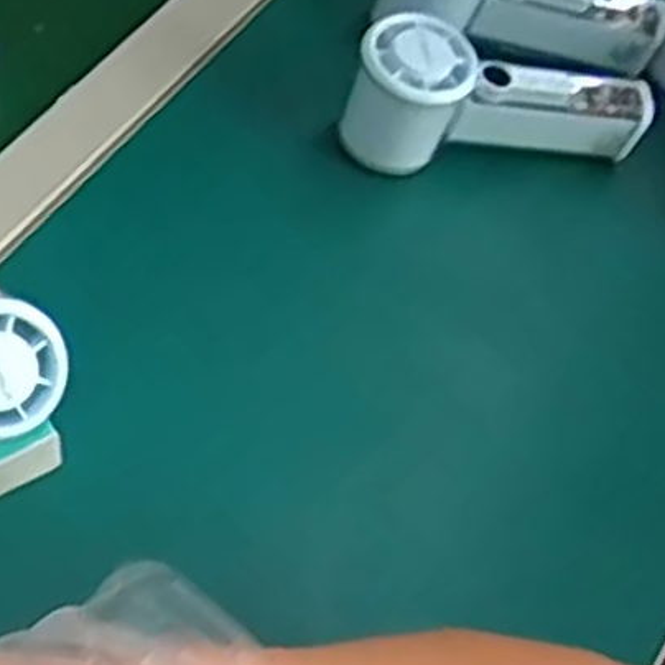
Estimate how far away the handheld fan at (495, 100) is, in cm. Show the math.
Endpoints: (358, 49), (643, 136)
Physical span ~ 15.1 cm
Apparent span = sqrt((643 - 358)**2 + (136 - 49)**2) = 298 px
Focal length ~ 1110 px
Depth = focal length * physical span / apparent span = 1110 * 15.1 / 298 = 56.2 cm
